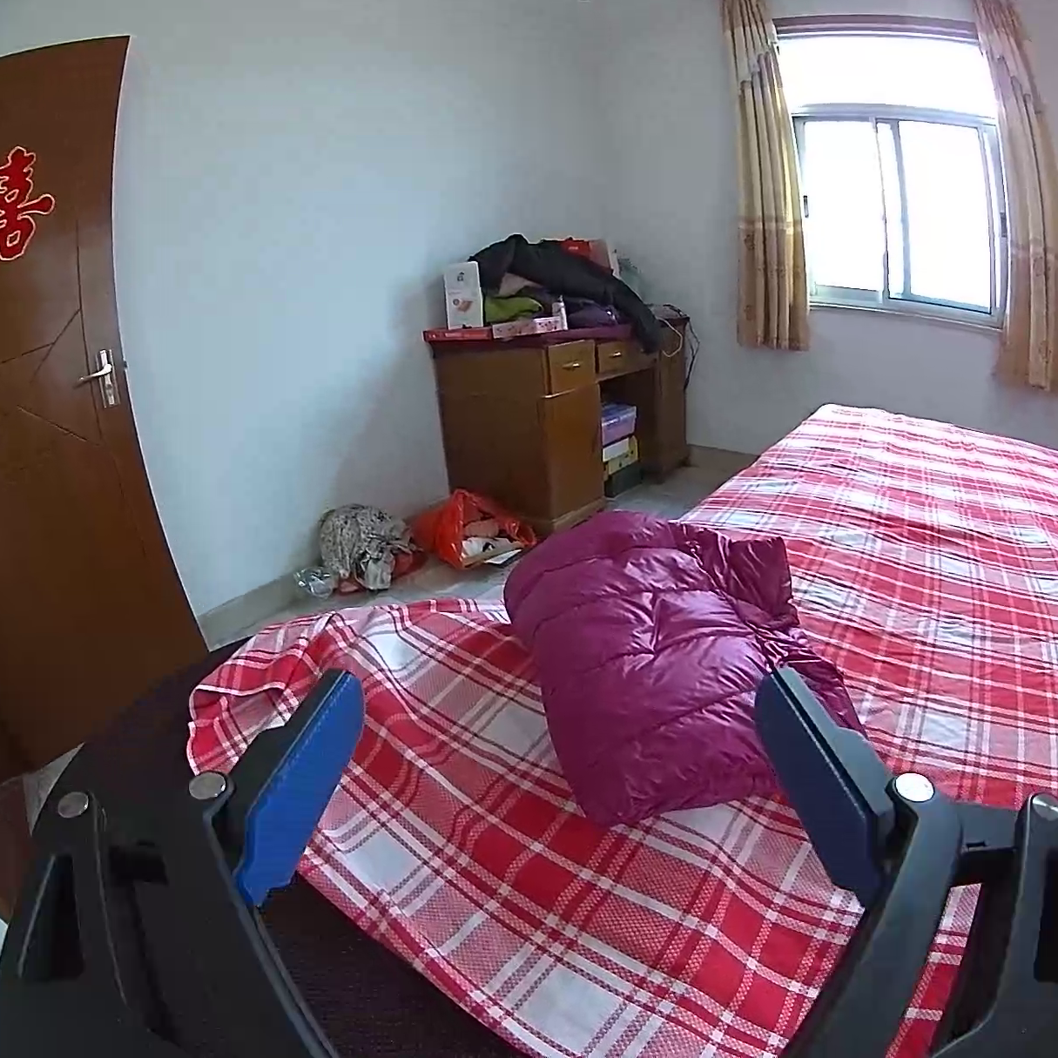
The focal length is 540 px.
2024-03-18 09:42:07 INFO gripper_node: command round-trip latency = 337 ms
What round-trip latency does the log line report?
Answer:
The log line reports a round-trip latency of 337 ms.
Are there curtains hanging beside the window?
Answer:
Yes, there are curtains on both sides of the window.
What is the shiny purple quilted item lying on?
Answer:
the red plaid sheet
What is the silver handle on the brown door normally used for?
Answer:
opening and closing the door
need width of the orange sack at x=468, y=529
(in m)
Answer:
0.35
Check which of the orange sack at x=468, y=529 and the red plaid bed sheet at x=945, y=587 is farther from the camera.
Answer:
orange sack
